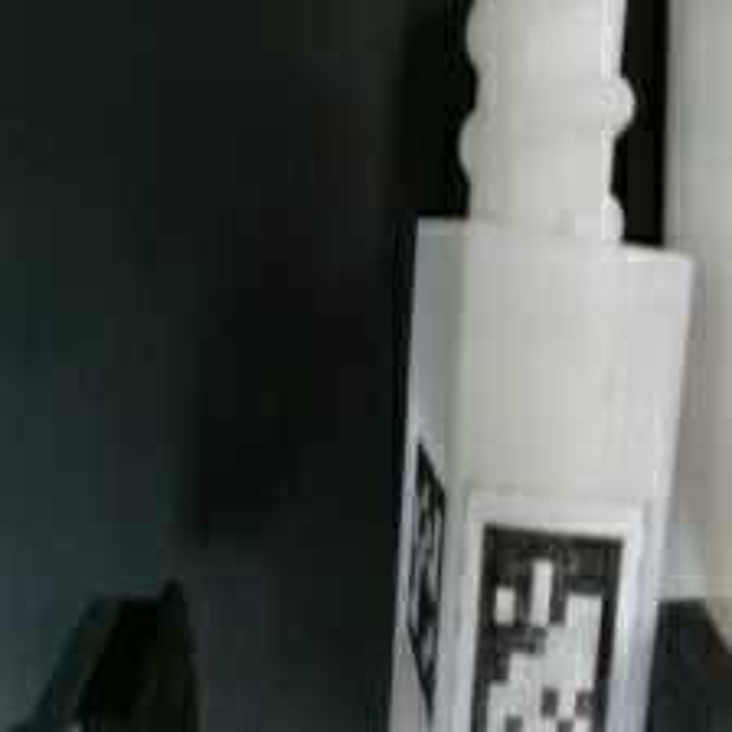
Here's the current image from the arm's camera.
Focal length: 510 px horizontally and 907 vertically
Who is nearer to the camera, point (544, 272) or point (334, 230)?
Should be point (544, 272).
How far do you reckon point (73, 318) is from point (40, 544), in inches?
Around 0.9 inches.
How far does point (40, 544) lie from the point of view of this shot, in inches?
Looks like 3.5 inches.
